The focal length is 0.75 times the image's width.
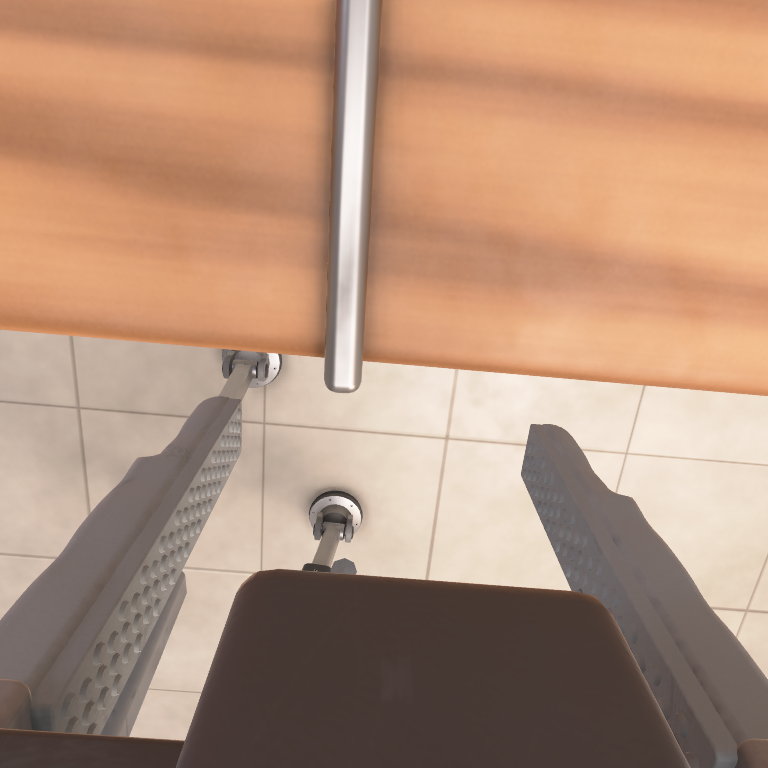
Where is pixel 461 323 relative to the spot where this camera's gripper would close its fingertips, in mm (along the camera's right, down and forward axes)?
(28, -38, 47)

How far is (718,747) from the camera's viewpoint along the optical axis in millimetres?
74

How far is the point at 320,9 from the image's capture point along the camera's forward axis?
0.180 metres

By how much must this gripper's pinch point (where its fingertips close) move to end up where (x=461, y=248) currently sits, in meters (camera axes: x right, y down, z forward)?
(0.027, -0.063, 0.038)

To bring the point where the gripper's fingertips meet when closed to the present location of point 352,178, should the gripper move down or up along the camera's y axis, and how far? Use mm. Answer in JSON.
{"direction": "up", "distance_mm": 81}

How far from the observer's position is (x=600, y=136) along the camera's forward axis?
0.633ft

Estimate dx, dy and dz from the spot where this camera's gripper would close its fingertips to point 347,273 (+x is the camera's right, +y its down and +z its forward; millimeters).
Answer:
(-13, -53, 31)

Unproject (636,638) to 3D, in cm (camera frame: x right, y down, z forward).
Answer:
(4.1, 4.1, 9.5)

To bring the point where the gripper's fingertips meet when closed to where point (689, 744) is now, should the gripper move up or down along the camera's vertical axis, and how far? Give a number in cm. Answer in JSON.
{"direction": "down", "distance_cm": 3.3}

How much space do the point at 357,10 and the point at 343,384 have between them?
0.117m

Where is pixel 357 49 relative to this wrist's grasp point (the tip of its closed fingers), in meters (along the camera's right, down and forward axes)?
(-0.008, -0.115, 0.007)

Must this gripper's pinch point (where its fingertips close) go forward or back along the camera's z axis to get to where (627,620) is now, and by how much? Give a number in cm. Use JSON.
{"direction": "back", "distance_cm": 6.9}

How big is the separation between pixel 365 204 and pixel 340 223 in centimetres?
1.0

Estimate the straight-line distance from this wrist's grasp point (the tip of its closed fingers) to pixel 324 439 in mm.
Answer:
874

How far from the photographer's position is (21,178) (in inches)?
7.80

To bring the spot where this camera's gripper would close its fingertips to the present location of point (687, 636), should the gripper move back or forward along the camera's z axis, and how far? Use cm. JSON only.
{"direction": "back", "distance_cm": 7.8}

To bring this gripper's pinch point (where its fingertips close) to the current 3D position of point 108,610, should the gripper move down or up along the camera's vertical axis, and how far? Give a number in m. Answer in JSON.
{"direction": "down", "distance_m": 0.018}

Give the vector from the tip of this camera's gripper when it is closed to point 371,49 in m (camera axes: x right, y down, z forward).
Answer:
(-0.004, -0.116, 0.008)

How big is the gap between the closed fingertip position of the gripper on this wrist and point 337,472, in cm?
90.2
